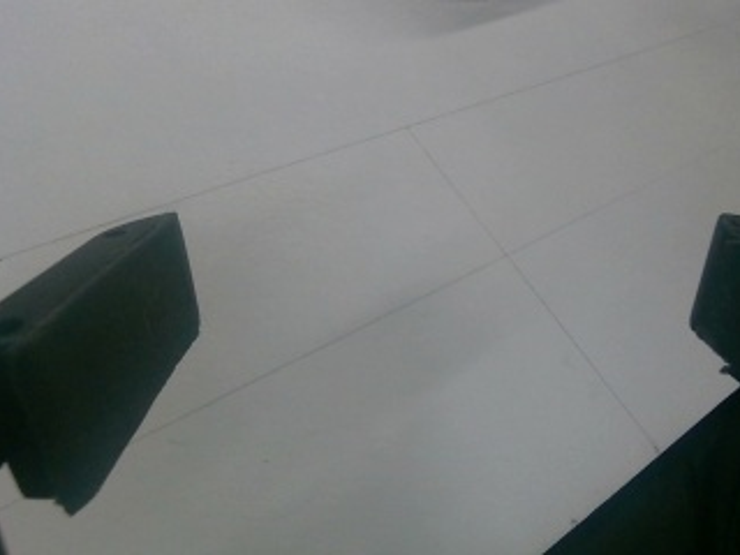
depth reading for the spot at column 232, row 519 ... 17 cm
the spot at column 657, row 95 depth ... 32 cm
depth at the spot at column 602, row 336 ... 22 cm
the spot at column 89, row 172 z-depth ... 24 cm
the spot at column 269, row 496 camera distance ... 18 cm
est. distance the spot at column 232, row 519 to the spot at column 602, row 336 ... 17 cm
